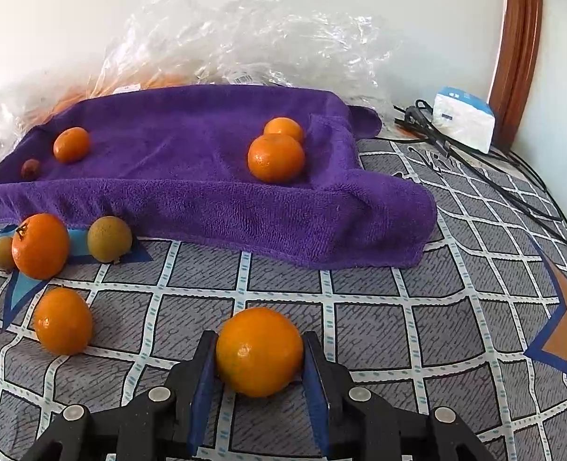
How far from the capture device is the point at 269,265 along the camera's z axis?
0.153m

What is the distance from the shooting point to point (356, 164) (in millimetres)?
181

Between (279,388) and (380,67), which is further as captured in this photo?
(380,67)

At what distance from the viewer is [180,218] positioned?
0.153 m

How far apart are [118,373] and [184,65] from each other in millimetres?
408

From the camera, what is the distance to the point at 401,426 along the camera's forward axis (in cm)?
6.1

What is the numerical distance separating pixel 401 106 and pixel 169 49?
37.3 centimetres

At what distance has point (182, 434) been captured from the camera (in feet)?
0.182

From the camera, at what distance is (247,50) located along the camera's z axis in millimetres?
346

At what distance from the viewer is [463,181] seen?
0.249 metres

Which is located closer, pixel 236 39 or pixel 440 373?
pixel 440 373

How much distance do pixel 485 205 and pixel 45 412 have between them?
1.120 feet

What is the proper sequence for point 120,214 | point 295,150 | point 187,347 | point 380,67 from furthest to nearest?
1. point 380,67
2. point 295,150
3. point 120,214
4. point 187,347

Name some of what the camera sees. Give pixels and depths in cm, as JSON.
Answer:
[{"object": "loose orange", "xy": [63, 321], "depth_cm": 9.6}, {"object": "round orange", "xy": [260, 351], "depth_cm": 9.3}]

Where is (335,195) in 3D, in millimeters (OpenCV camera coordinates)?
(26, -17, 140)

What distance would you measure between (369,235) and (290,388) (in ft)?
0.279

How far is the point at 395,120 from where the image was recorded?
34.2 cm

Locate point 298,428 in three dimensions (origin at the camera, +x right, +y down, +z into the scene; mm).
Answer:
(7, 76, 94)
